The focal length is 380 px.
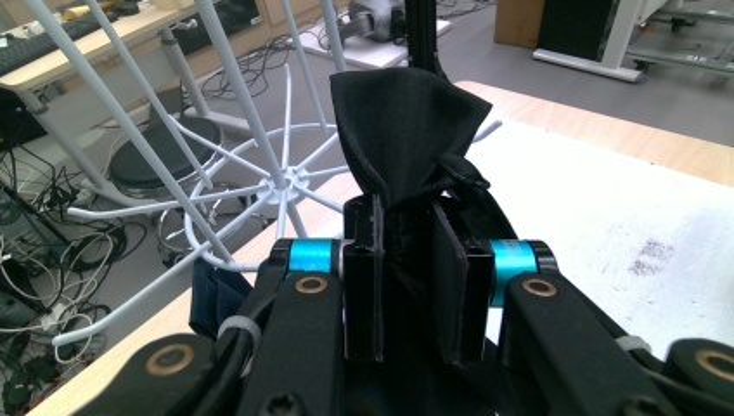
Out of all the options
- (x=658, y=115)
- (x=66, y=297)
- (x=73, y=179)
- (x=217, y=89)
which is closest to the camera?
(x=66, y=297)

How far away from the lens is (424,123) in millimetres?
93

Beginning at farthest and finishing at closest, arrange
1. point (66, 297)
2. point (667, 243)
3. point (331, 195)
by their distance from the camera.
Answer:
1. point (66, 297)
2. point (331, 195)
3. point (667, 243)

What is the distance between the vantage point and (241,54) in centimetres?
252.8

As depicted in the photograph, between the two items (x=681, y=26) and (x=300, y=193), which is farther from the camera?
(x=681, y=26)

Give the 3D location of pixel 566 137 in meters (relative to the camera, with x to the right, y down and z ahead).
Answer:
(0.269, -0.092, 0.499)

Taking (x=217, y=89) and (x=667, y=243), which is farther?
(x=217, y=89)

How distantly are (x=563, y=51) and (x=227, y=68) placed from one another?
2135 mm

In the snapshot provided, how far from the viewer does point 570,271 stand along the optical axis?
356mm

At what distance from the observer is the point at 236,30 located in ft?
7.997

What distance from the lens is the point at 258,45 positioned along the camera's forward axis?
2598 mm

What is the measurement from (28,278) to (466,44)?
7.631ft

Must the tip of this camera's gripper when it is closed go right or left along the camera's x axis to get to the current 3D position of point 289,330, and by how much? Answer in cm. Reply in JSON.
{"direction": "left", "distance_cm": 2.3}

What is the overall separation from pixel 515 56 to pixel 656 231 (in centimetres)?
189.2

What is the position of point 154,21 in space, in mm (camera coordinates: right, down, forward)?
(-660, -578, 1164)

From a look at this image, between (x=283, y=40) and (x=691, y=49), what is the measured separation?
2319mm

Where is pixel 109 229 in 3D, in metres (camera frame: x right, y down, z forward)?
(-0.994, 0.090, 1.446)

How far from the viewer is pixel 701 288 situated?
1.077 feet

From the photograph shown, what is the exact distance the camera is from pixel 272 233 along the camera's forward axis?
1.550ft

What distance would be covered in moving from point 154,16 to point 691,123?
1.971 metres

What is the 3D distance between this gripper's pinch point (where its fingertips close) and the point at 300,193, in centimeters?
8.2

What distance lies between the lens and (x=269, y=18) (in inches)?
101.44

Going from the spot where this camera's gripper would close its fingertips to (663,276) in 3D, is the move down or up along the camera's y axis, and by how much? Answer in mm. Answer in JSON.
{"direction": "down", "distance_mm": 58}

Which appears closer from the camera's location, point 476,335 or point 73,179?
point 476,335

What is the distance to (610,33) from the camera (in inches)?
65.75

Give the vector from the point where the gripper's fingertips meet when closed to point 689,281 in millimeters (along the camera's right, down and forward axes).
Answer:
(281, 61, 222)

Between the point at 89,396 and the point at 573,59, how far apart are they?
7.019ft
